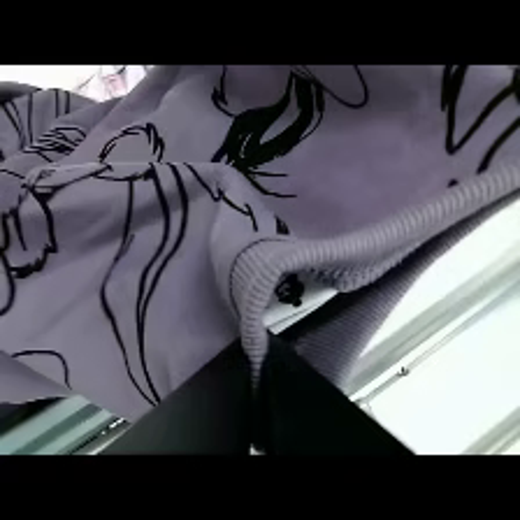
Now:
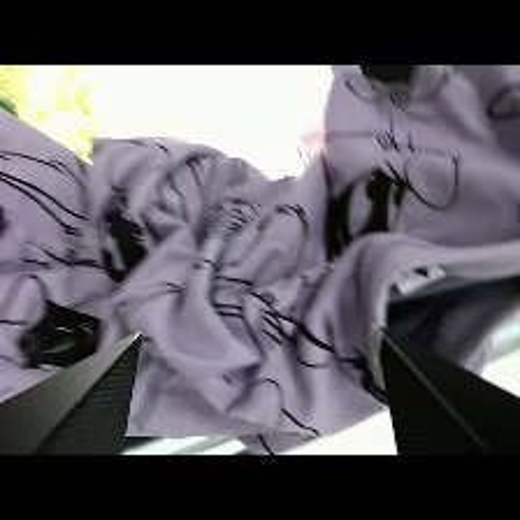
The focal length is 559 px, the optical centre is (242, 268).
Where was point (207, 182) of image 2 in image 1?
[17, 118]
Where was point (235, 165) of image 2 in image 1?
[44, 92]
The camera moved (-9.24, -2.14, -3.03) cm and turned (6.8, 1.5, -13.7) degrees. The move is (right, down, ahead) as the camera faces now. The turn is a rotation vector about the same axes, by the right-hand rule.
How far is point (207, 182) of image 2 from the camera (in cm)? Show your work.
Match in image 1: (17, 118)
Lens distortion: small
Without the rotation = (17, 118) rotated by (-6.8, -1.5, 13.7) degrees = (40, 136)
Shift in x = 40 - 207 = -167 px
Pixels from centre = 40 - 242 = -202 px
Depth = (focal length · move right - pixels from centre · move ahead) / shift = (559 · (-9.24) - (-202) · (-3.03)) / (-167) = (-5165.16 - 612.06) / (-167) = -5777.22 / (-167) = 34.6 cm
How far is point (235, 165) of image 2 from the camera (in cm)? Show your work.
Match in image 1: (44, 92)
Lens distortion: small
Without the rotation = (44, 92) rotated by (-6.8, -1.5, 13.7) degrees = (73, 119)
Shift in x = 73 - 235 = -162 px
Pixels from centre = 73 - 242 = -169 px
Depth = (focal length · move right - pixels from centre · move ahead) / shift = (559 · (-9.24) - (-169) · (-3.03)) / (-162) = (-5165.16 - 512.07) / (-162) = -5677.23 / (-162) = 35.0 cm
